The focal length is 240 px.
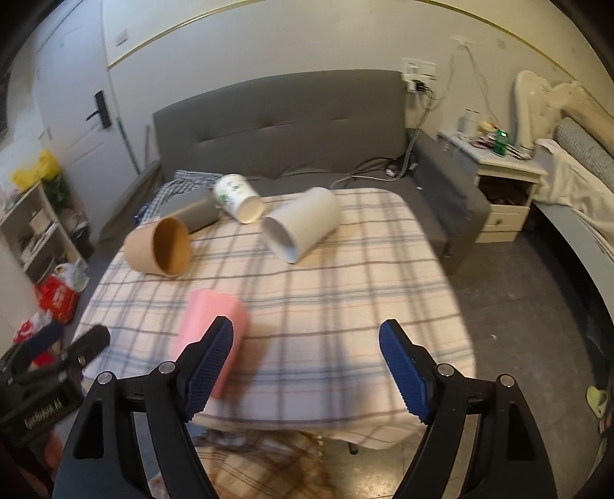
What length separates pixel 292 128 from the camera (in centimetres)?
85.8

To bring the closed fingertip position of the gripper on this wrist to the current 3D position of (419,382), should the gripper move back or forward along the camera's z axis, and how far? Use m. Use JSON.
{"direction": "back", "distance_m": 0.062}

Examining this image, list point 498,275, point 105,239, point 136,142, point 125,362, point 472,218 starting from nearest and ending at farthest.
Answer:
point 125,362, point 472,218, point 105,239, point 498,275, point 136,142

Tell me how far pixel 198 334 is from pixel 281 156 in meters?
0.896

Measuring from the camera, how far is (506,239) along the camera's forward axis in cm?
93.0

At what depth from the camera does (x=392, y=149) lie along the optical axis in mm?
882

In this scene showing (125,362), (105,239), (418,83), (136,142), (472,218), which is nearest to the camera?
(125,362)

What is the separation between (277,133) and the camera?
874 mm

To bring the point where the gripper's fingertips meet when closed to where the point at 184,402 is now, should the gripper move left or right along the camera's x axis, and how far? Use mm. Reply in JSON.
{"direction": "left", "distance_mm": 41}

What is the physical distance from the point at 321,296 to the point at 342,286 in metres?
0.029

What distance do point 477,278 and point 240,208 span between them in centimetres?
97.8

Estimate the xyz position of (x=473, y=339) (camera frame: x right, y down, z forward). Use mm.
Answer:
(593, 291, 652)

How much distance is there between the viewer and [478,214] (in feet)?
1.675

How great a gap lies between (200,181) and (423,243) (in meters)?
0.948

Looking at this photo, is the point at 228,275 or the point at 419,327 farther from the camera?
the point at 228,275

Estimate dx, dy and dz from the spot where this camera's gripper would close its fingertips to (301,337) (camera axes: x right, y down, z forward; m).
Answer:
(-0.007, 0.046, 0.109)

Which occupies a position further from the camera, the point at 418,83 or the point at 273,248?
the point at 418,83

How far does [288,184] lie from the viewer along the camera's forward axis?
3.036ft

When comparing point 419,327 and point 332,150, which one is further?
point 332,150

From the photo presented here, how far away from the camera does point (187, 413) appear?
2.24 inches

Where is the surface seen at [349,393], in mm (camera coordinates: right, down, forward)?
(39, 124, 189)

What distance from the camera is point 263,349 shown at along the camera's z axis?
23.2cm

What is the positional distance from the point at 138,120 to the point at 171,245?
3.641 ft

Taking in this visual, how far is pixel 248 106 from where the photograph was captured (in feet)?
2.650

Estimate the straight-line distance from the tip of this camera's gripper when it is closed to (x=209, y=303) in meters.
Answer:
0.117

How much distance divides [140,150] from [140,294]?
1.161 metres

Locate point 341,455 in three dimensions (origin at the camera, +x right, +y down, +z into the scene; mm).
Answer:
(98, 559, 490)
